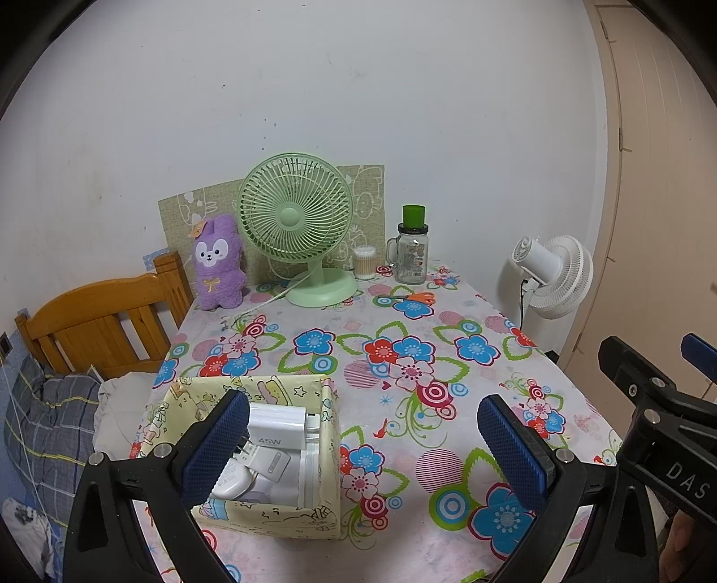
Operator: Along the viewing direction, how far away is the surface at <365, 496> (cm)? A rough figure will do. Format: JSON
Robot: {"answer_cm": 25}
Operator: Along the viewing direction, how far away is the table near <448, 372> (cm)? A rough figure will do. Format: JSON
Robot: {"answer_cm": 41}
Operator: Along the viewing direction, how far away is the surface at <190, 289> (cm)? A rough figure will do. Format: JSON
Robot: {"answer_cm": 65}
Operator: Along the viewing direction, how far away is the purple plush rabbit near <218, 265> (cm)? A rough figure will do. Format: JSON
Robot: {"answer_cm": 56}
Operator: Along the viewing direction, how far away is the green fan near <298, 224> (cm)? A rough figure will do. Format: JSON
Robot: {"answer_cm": 46}
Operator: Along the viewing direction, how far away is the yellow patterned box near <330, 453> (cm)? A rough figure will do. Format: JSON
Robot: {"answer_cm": 21}
